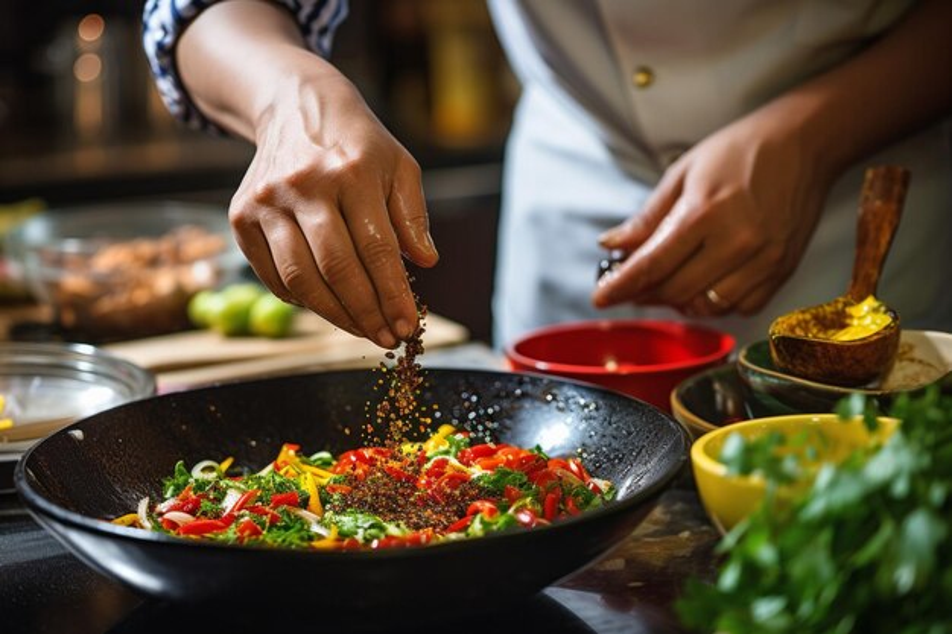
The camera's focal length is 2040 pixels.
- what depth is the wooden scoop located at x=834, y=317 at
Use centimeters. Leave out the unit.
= 124.8
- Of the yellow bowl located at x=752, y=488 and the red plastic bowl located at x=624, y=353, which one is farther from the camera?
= red plastic bowl
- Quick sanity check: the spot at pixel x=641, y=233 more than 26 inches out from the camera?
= Yes
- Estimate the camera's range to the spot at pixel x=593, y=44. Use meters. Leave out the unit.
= 1.566
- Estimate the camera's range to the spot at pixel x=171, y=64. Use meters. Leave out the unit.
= 1.466
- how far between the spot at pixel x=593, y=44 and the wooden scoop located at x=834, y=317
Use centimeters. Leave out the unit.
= 40.2
